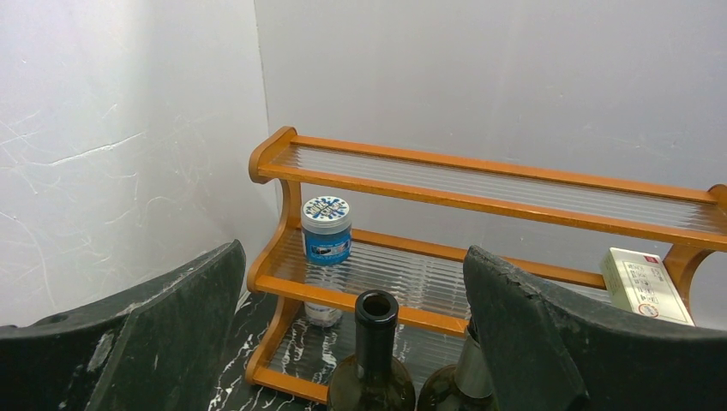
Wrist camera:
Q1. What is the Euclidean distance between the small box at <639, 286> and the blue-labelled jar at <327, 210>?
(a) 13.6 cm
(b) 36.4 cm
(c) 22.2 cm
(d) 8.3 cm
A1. b

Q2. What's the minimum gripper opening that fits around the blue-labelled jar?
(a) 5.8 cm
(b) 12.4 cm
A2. a

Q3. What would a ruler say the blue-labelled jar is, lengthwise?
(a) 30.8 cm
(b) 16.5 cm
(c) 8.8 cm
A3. c

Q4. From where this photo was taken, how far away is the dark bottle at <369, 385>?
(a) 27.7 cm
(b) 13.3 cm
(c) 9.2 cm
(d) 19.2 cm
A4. a

